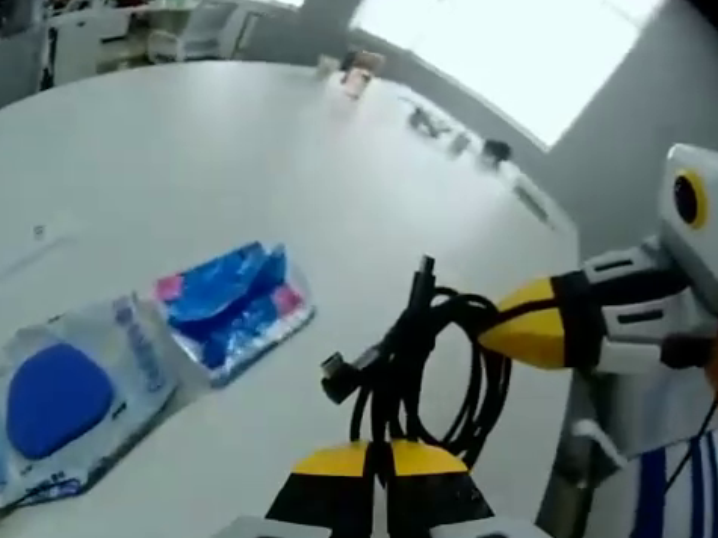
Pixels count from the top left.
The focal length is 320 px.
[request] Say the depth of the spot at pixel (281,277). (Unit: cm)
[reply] approx. 30.6 centimetres
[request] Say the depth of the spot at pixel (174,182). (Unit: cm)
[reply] approx. 35.6 centimetres
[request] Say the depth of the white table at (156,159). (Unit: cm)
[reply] approx. 37.0 centimetres
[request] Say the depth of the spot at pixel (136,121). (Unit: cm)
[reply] approx. 41.3 centimetres
